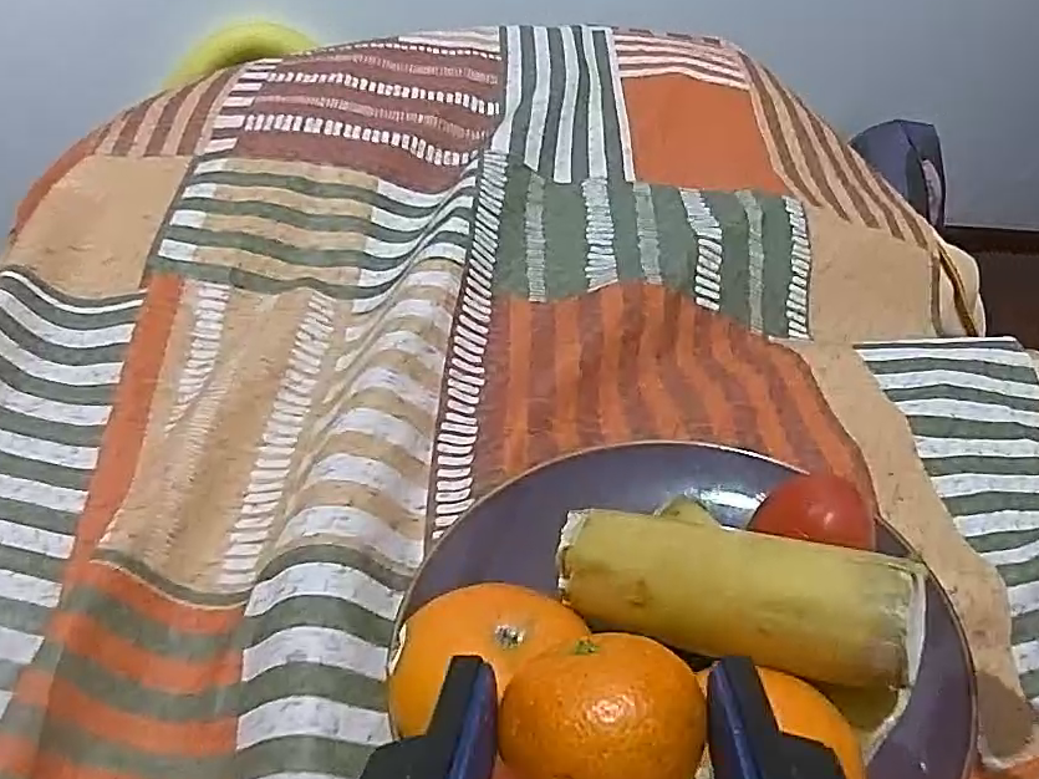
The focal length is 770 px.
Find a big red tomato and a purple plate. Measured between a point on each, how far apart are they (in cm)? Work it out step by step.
Big red tomato: pixel (815, 508), depth ≈ 25.1 cm
Purple plate: pixel (512, 530), depth ≈ 27.4 cm
Gap across the image ≈ 10.5 cm
Depth gap = 27.4 - 25.1 = 2.3 cm
Straight-line distance = √(gap across the image² + depth gap²) = √(10.5² + 2.3²) = 10.7 cm
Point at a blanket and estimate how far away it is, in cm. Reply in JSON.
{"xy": [310, 300], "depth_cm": 37.1}
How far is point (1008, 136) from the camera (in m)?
1.64
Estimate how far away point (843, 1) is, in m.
1.26
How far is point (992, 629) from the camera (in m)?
0.27
